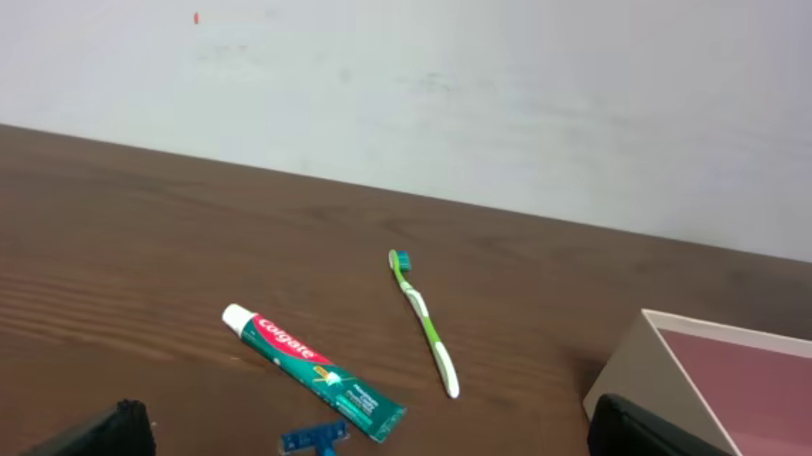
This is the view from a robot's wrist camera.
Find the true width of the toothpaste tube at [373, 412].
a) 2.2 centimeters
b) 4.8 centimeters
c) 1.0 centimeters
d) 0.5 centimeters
a

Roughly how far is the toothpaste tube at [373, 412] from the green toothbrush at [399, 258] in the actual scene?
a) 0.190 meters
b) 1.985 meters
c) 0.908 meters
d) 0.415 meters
a

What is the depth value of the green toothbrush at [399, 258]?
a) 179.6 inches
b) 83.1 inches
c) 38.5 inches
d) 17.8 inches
d

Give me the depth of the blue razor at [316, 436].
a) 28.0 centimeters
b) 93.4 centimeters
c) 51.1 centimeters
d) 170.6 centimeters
a

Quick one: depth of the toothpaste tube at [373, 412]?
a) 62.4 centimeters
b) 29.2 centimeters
b

